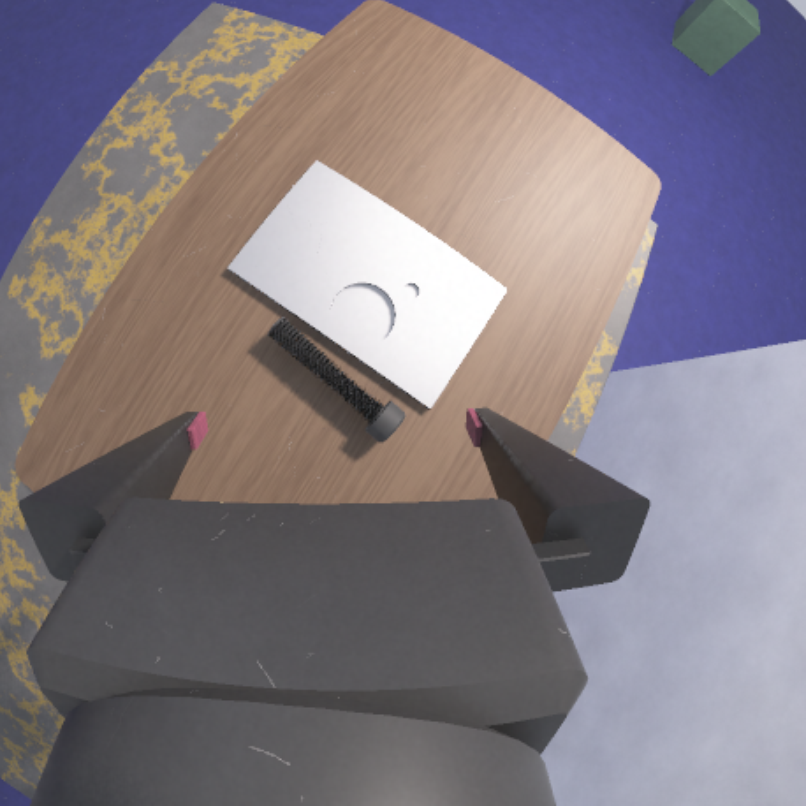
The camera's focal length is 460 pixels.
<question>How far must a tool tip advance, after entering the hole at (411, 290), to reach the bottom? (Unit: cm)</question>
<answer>0.4</answer>
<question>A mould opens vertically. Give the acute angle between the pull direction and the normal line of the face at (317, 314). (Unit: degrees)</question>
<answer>1</answer>
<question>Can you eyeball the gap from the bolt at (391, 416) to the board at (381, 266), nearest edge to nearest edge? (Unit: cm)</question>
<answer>0.9</answer>
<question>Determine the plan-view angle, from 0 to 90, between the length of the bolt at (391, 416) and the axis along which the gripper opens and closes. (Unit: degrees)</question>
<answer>42</answer>
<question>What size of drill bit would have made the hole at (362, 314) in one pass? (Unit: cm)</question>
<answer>5.4</answer>
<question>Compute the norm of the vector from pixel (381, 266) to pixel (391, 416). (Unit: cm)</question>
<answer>12.5</answer>
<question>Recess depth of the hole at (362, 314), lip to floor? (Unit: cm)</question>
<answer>0.5</answer>
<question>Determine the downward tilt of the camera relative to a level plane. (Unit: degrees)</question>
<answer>80</answer>
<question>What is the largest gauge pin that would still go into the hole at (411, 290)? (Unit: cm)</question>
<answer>1.4</answer>
